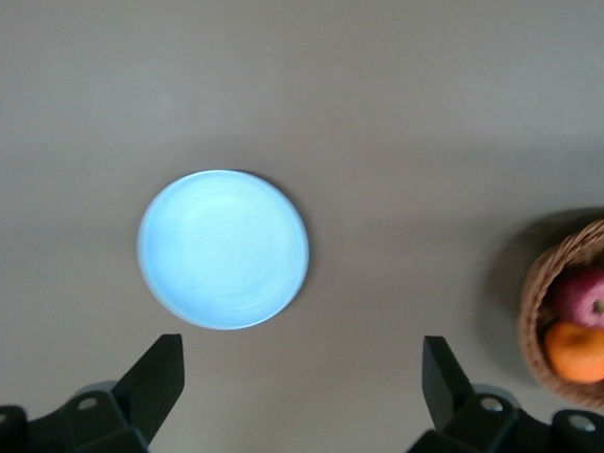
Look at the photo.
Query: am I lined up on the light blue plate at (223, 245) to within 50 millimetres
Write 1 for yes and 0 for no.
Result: 0
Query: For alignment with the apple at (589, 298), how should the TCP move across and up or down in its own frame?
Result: Move the gripper 290 millimetres right and 60 millimetres down.
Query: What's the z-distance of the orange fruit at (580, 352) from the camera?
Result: Approximately 460 millimetres.
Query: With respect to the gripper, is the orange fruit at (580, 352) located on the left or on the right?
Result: The orange fruit at (580, 352)? right.
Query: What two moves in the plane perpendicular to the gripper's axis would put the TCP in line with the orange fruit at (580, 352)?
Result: It's 298 millimetres right and 131 millimetres down.
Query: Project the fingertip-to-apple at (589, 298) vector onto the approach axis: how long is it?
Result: About 265 millimetres.
